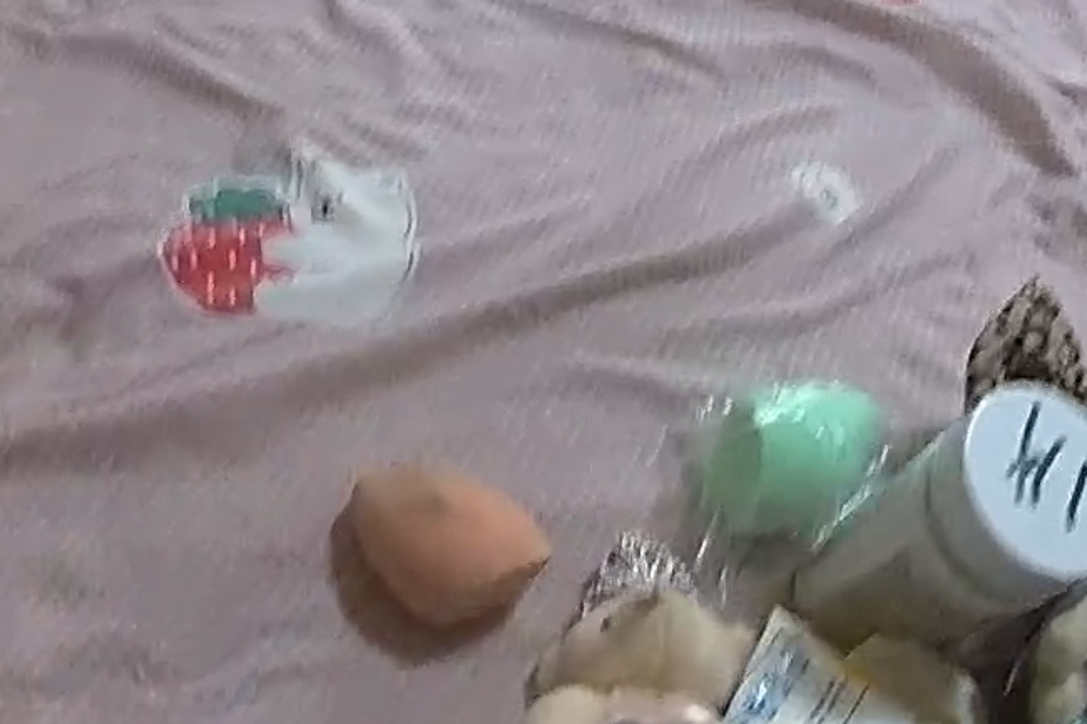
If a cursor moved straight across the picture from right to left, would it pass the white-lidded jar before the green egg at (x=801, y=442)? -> Yes.
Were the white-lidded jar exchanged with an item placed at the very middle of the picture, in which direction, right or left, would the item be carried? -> Right.
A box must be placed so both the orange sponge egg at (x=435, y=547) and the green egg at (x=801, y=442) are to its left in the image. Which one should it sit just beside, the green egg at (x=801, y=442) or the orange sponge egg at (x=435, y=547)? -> The green egg.
